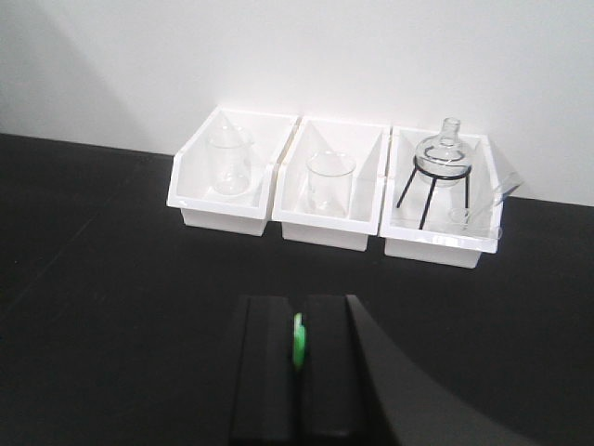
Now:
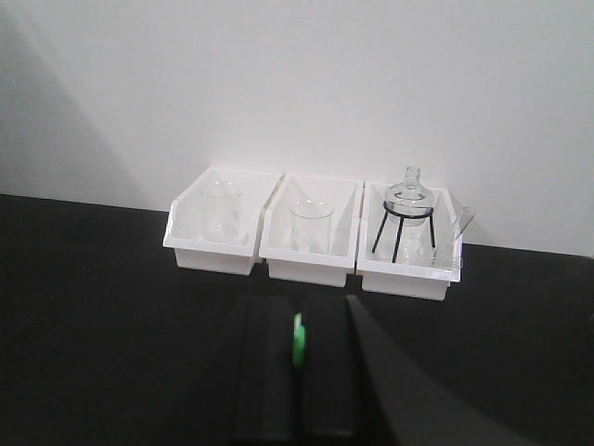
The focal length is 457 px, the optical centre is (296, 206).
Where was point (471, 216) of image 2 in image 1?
[518, 184]
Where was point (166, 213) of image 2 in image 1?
[172, 158]
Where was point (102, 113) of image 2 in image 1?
[94, 45]
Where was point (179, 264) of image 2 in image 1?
[186, 222]
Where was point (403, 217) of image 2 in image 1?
[435, 178]
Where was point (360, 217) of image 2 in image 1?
[386, 176]
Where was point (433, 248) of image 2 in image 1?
[467, 210]
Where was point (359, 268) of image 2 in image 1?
[382, 234]
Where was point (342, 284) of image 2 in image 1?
[363, 248]
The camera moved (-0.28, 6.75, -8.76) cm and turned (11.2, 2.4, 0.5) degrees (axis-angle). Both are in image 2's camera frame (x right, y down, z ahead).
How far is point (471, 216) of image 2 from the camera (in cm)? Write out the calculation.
Same point in image 1: (518, 184)
Lens distortion: small
Corrected for the turn = (518, 184) rotated by (-11.2, -2.4, -0.5) degrees = (497, 272)
Parallax in y = 272 - 216 = 56 px
Pixels from centre = 272 - 206 = 66 px
Depth = (focal length * move down - pixels from centre * move ahead) / parallax = (457 * 6.75 - 66 * (-8.76)) / 56 = (3084.75 - (-578.16)) / 56 = 3662.91 / 56 = 65.4 cm
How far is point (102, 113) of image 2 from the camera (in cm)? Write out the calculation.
Same point in image 1: (94, 45)
Lens distortion: small
Corrected for the turn = (94, 45) rotated by (-11.2, -2.4, -0.5) degrees = (80, 140)
Parallax in y = 140 - 113 = 27 px
Pixels from centre = 140 - 206 = -66 px
Depth = (focal length * move down - pixels from centre * move ahead) / parallax = (457 * 6.75 - (-66) * (-8.76)) / 27 = (3084.75 - 578.16) / 27 = 2506.59 / 27 = 92.8 cm
